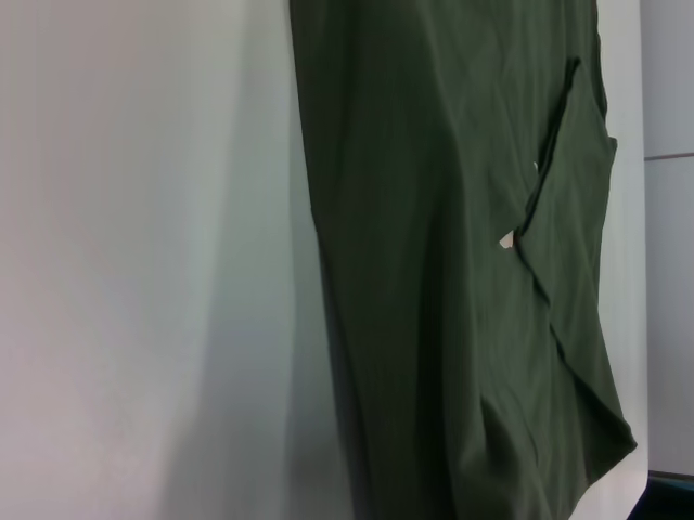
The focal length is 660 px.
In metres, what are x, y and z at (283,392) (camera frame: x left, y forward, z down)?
(0.015, 0.182, 0.035)

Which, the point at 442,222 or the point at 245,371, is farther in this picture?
the point at 442,222

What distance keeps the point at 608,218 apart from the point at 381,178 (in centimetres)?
45.2

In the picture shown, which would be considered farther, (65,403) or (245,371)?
(245,371)

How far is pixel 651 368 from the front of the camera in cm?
81.6

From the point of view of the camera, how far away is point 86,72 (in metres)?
0.131

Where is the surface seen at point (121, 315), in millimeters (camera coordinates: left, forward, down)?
(45, 136, 11)

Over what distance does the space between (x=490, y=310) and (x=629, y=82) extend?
1.732 ft

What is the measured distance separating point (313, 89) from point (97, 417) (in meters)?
0.113

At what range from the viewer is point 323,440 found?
0.197 meters

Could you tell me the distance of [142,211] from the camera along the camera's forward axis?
0.464 ft

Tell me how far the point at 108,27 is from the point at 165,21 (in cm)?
1.7

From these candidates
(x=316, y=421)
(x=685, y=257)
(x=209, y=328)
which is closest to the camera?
(x=209, y=328)

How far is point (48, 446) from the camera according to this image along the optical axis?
12.1 cm

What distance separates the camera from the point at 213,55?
162 mm

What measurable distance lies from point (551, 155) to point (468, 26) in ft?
0.433

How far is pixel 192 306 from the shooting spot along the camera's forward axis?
0.153 metres

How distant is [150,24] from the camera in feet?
0.476

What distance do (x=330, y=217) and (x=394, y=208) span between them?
0.022 meters

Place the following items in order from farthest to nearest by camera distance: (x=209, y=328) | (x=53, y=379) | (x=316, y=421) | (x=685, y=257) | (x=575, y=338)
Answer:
(x=685, y=257) → (x=575, y=338) → (x=316, y=421) → (x=209, y=328) → (x=53, y=379)

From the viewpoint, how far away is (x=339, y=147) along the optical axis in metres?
0.202

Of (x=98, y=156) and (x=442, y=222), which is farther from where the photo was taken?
(x=442, y=222)

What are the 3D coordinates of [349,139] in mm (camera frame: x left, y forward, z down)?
(-3, 202, -38)
